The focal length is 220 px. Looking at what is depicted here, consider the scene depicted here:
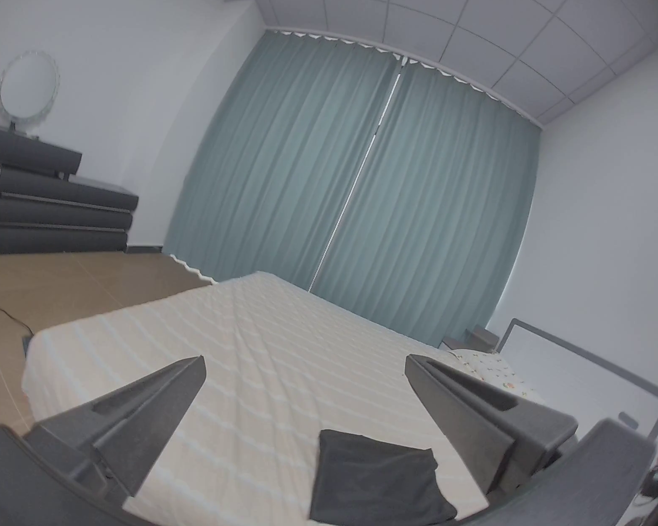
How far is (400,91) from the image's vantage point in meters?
1.68

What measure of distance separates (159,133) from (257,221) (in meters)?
1.23

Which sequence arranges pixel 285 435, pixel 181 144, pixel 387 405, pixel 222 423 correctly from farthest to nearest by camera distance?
1. pixel 181 144
2. pixel 387 405
3. pixel 285 435
4. pixel 222 423

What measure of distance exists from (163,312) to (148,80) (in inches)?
78.96

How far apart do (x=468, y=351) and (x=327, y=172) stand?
5.913ft

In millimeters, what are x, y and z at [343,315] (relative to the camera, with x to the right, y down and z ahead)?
(97, 342, 1411)

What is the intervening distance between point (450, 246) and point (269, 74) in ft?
7.96

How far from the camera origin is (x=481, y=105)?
5.349 feet

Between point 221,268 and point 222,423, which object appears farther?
point 221,268

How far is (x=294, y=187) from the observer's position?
182.0cm

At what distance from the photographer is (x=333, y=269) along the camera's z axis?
186.9cm

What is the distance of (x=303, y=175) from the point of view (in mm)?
1807

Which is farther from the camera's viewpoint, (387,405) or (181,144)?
(181,144)

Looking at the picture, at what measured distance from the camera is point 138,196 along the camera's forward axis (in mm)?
1437

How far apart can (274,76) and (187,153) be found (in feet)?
3.92

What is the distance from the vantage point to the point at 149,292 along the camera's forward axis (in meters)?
1.24

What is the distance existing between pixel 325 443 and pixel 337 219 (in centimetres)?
162.4

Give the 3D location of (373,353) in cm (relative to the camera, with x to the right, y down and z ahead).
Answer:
(21.9, 43.5, 101.4)

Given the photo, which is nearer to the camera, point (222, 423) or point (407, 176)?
point (222, 423)

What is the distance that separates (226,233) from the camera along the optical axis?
1.89 meters

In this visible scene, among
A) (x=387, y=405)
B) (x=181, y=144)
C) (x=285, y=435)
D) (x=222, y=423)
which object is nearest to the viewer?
(x=222, y=423)

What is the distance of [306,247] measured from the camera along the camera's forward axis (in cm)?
186.3

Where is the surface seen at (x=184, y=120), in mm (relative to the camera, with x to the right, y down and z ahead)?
(-1292, -1304, 1484)
